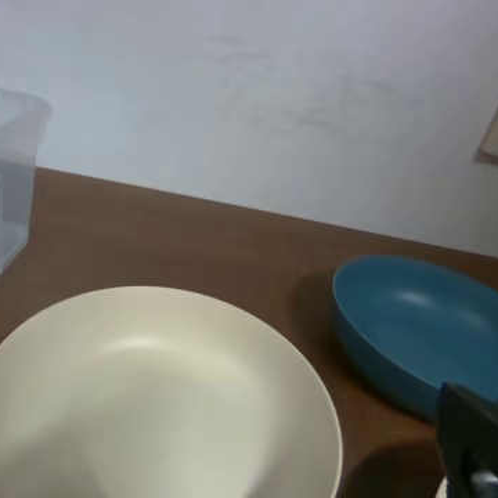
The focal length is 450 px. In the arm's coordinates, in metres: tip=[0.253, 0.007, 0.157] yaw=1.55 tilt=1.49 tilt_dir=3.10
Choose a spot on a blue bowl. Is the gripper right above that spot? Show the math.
Blue bowl: at (435, 331)
Where the gripper would land: below the image
Error right in the image: about 0.266 m
Error up in the image: about 0.281 m
Image right, in the arm's axes = (cos(yaw), sin(yaw)) = (cos(1.55), sin(1.55)) = (0.021, 1.000)
Image up, in the arm's axes = (-sin(yaw), cos(yaw)) = (-1.000, 0.021)
Move = error right * image right + error up * image up = 0.266 * (0.021, 1.000) + 0.281 * (-1.000, 0.021) = (-0.275, 0.272) m
Target = tip + move = (0.253, 0.007) + (-0.275, 0.272) = (-0.022, 0.279) m
Length of the move = sqrt((-0.275)^2 + 0.272^2) = 0.387 m
Lined up (within 0.02 m)? 0.387 >= 0.02, so no
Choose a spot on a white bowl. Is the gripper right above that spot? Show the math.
White bowl: at (155, 400)
Where the gripper would land: below the image
Error right in the image: about 0.000 m
Error up in the image: about 0.150 m
Image right, in the arm's axes = (cos(yaw), sin(yaw)) = (cos(1.55), sin(1.55)) = (0.021, 1.000)
Image up, in the arm's axes = (-sin(yaw), cos(yaw)) = (-1.000, 0.021)
Move = error right * image right + error up * image up = 0.000 * (0.021, 1.000) + 0.150 * (-1.000, 0.021) = (-0.150, 0.003) m
Target = tip + move = (0.253, 0.007) + (-0.150, 0.003) = (0.103, 0.010) m
Length of the move = sqrt((-0.150)^2 + 0.003^2) = 0.150 m
Lined up (within 0.02 m)? 0.150 >= 0.02, so no
